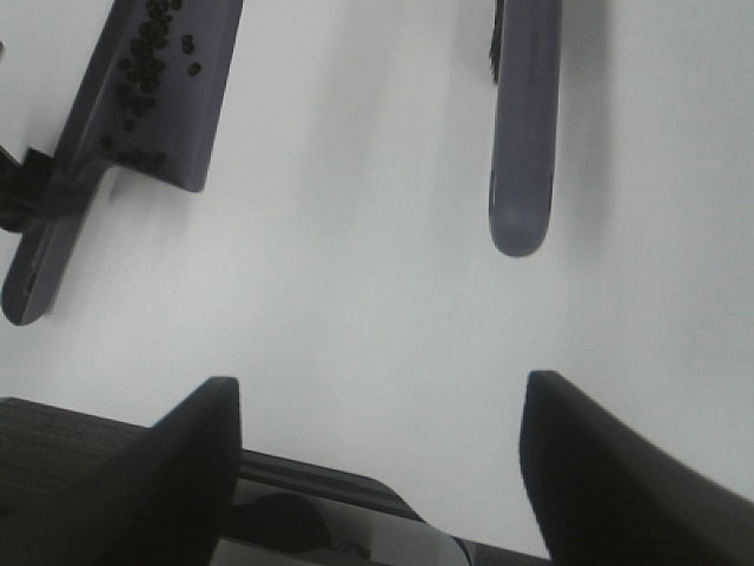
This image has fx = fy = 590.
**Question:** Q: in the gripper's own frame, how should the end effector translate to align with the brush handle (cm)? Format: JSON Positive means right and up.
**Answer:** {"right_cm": 7.0, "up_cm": 2.3}

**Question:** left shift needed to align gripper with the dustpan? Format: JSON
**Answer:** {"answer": true}

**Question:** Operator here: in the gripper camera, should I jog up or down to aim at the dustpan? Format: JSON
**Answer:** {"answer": "up"}

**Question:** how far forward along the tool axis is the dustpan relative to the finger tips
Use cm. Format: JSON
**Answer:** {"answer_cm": 38.3}

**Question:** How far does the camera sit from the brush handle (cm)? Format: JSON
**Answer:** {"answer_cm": 26.6}

